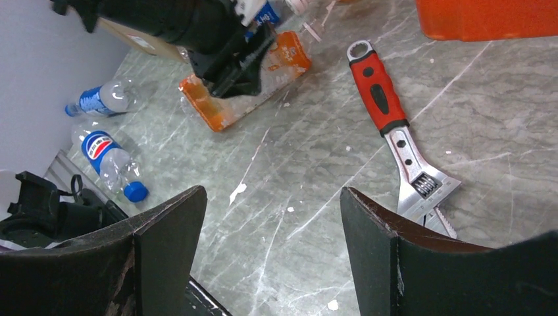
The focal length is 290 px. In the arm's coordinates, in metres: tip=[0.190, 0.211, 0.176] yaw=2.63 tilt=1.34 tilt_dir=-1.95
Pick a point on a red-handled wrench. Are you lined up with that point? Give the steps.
Red-handled wrench: at (427, 185)
Going straight down, the gripper lands at: (361, 237)
Offset right in the picture ~ 0.068 m
Offset up in the picture ~ 0.038 m
Picture right, in the arm's axes = (cos(yaw), sin(yaw)) = (cos(2.63), sin(2.63)) = (-0.872, 0.490)
Picture up, in the arm's axes = (-sin(yaw), cos(yaw)) = (-0.490, -0.872)
Move = offset right * picture right + offset up * picture up = 0.068 * (-0.872, 0.490) + 0.038 * (-0.490, -0.872) = (-0.078, 0.000) m
New position = tip + move = (0.190, 0.211) + (-0.078, 0.000) = (0.112, 0.211) m
Length of the move = sqrt((-0.078)**2 + 0.000**2) = 0.078 m
Lined up (within 0.02 m)? 0.078 >= 0.02, so no
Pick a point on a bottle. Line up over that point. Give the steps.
Bottle: at (115, 166)
Going straight down, the gripper lands at: (361, 237)
Offset right in the picture ~ -0.376 m
Offset up in the picture ~ 0.134 m
Picture right, in the arm's axes = (cos(yaw), sin(yaw)) = (cos(2.63), sin(2.63)) = (-0.872, 0.490)
Picture up, in the arm's axes = (-sin(yaw), cos(yaw)) = (-0.490, -0.872)
Move = offset right * picture right + offset up * picture up = -0.376 * (-0.872, 0.490) + 0.134 * (-0.490, -0.872) = (0.262, -0.301) m
New position = tip + move = (0.190, 0.211) + (0.262, -0.301) = (0.452, -0.090) m
Length of the move = sqrt(0.262**2 + (-0.301)**2) = 0.399 m
Lined up before the move (within 0.02 m)? 0.399 >= 0.02, so no
